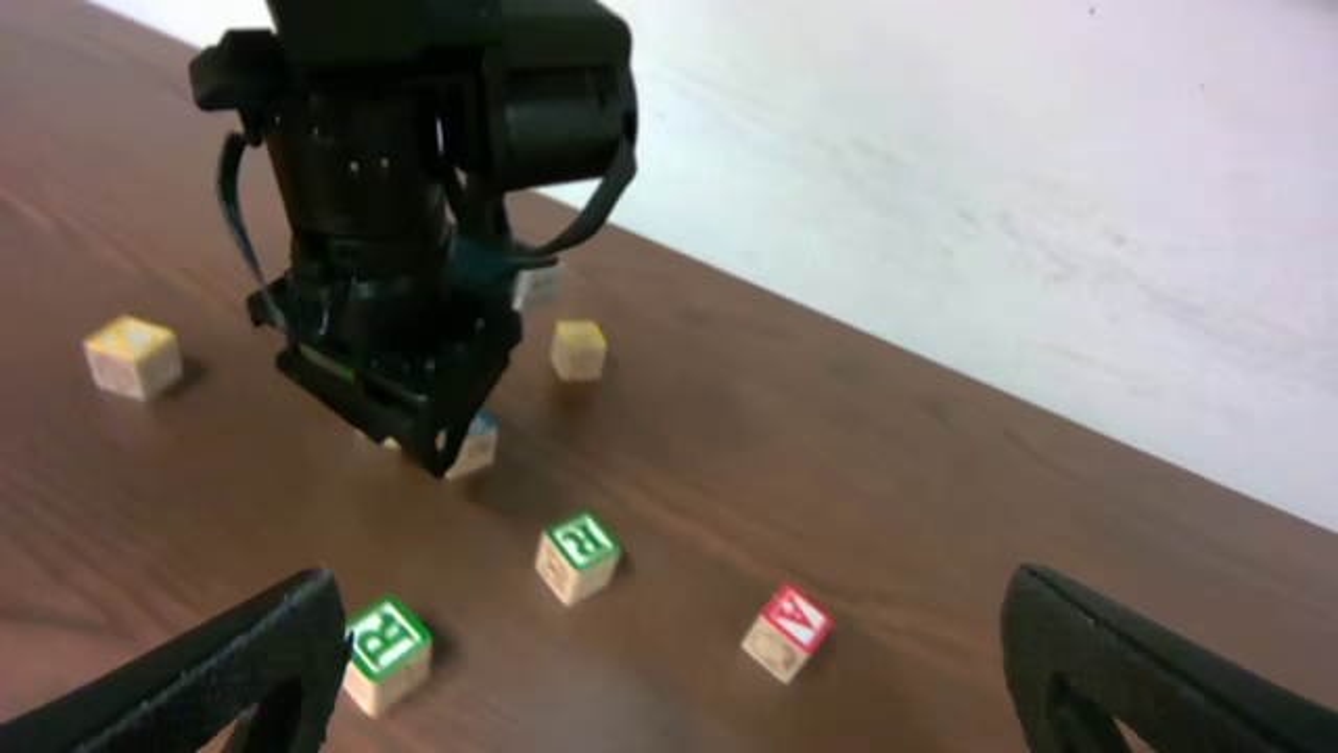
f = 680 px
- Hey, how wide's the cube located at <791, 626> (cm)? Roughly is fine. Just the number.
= 4
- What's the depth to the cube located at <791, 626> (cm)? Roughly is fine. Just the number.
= 34
